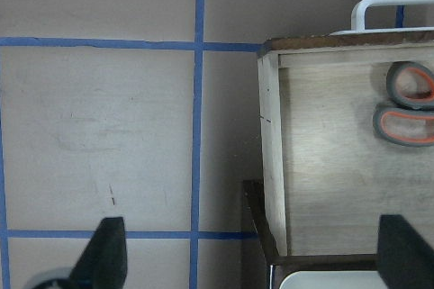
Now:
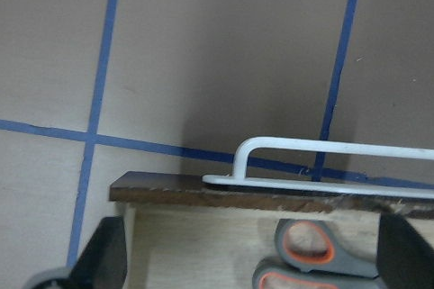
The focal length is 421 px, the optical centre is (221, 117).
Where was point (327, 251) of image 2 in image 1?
[431, 91]
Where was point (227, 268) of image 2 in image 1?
[350, 116]
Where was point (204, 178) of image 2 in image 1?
[333, 33]
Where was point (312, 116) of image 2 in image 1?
hidden
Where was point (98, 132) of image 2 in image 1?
[204, 40]
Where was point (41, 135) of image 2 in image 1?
[157, 49]
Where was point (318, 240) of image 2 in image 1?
[422, 85]
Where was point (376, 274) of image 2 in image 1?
out of view
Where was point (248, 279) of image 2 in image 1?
[368, 122]
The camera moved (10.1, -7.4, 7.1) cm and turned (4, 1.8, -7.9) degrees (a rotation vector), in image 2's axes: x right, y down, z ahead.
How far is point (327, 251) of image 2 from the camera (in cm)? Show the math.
Match in image 1: (431, 91)
Lens distortion: small
With the camera's turn undone = (431, 91) rotated by (-4, -1.8, 7.9) degrees = (414, 148)
Shift in y = 148 - 251 = -103 px
Pixels from centre = 148 - 117 = 31 px
Depth = (focal length · move down - pixels from centre · move ahead) / shift = (421 · (-7.4) - 31 · 7.1) / (-103) = (-3115.4 - 220.1) / (-103) = -3335.5 / (-103) = 32.4 cm
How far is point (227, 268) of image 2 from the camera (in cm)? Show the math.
Match in image 1: (350, 116)
Lens distortion: small
With the camera's turn undone = (350, 116) rotated by (-4, -1.8, 7.9) degrees = (333, 162)
Shift in x = 333 - 227 = 106 px
Pixels from centre = 333 - 221 = 112 px
Depth = (focal length · move right - pixels from centre · move ahead) / shift = (421 · 10.1 - 112 · 7.1) / 106 = (4252.1 - 795.2) / 106 = 3456.9 / 106 = 32.6 cm
